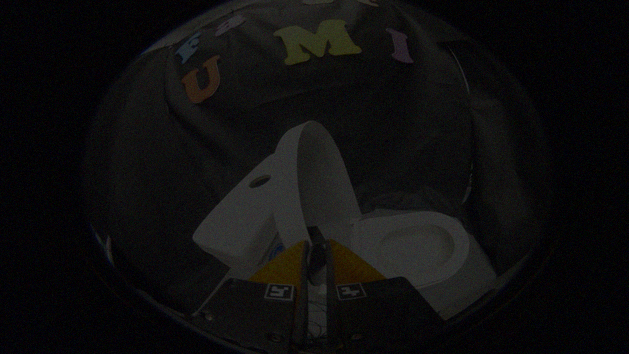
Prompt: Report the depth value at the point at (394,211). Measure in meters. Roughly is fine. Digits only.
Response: 1.05

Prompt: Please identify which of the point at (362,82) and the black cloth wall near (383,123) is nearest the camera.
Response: point at (362,82)

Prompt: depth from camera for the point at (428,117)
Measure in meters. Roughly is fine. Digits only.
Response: 0.71

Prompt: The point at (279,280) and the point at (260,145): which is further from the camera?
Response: point at (260,145)

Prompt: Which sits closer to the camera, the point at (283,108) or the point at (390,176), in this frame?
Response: point at (283,108)

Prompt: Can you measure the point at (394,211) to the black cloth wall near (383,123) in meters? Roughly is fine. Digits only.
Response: 0.71

